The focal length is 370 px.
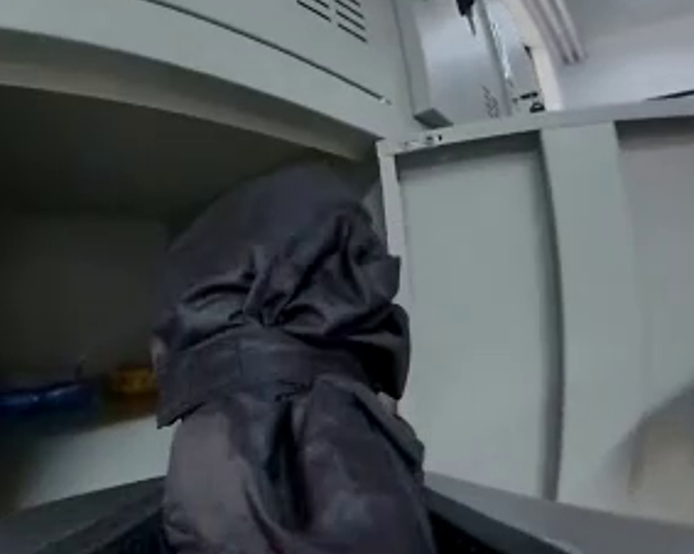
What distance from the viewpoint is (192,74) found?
14.2cm

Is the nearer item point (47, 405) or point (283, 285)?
point (283, 285)

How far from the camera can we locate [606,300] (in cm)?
19.1

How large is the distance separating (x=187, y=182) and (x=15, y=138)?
160mm

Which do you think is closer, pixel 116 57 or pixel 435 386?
pixel 116 57

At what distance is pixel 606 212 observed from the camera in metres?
0.192

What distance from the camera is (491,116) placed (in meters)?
0.415

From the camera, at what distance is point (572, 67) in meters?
5.873

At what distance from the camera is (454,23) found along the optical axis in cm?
37.0

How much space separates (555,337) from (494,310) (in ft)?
0.128

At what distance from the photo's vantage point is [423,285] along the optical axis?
0.243 metres

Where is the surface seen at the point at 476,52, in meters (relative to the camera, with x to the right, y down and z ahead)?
(0.164, -0.271, 0.415)

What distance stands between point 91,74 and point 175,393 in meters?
0.130

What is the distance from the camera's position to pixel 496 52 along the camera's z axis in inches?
20.02

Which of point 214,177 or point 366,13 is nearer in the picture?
point 366,13

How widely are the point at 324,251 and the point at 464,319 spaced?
0.480 feet

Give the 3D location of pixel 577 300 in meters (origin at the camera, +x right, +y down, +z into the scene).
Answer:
(0.130, 0.012, 0.198)
